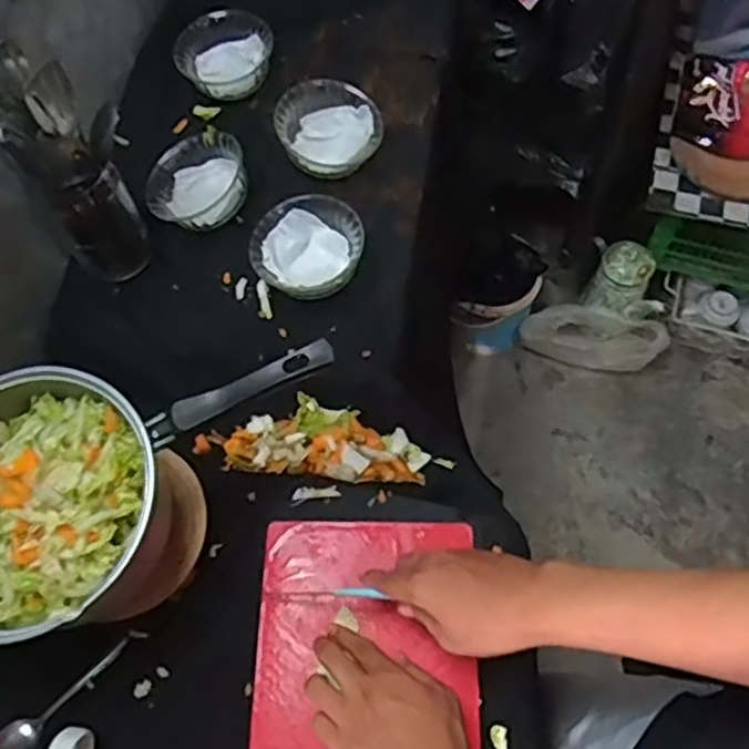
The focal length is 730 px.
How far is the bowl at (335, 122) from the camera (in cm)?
77.6
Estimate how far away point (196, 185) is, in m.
0.734
